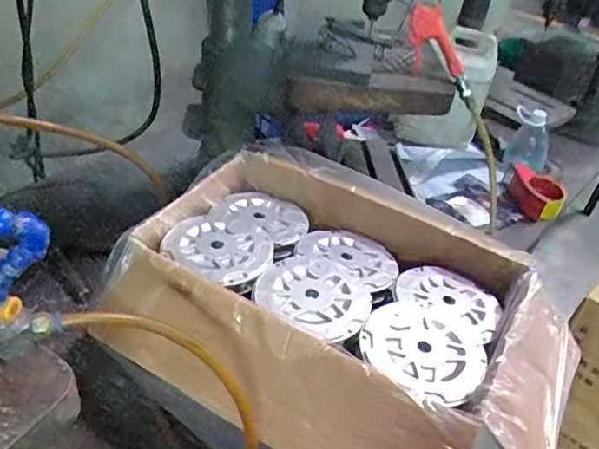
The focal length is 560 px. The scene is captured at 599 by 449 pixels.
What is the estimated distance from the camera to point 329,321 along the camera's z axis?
63.6 cm

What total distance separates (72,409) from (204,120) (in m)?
0.65

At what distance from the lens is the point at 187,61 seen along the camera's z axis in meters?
1.31

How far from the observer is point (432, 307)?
0.67 metres

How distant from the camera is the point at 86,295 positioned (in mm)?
867

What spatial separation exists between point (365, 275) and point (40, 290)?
509 millimetres

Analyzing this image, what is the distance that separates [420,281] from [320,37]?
17.46 inches

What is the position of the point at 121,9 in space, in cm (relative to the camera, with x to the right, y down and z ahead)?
(-35.8, -43.1, 112.0)

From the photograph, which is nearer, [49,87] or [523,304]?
[523,304]

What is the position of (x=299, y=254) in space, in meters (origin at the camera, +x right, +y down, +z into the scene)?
(-0.001, 0.039, 0.729)

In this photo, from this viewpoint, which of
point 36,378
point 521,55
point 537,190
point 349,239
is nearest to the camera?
point 36,378

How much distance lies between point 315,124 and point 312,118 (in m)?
0.02

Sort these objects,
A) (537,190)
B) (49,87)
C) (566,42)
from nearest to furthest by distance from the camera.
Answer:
(537,190) < (49,87) < (566,42)

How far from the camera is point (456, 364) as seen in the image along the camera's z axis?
1.943 ft

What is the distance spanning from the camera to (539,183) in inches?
44.04

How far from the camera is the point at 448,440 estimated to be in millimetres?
520

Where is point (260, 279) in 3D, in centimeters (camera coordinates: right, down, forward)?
(-4.6, 6.6, 66.6)

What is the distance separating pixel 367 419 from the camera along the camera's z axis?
545mm

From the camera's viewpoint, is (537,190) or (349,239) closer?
(349,239)

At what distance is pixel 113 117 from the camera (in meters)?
1.31

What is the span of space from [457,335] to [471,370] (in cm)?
4.8

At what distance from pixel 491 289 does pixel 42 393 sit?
0.55m

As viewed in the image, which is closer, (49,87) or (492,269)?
(492,269)
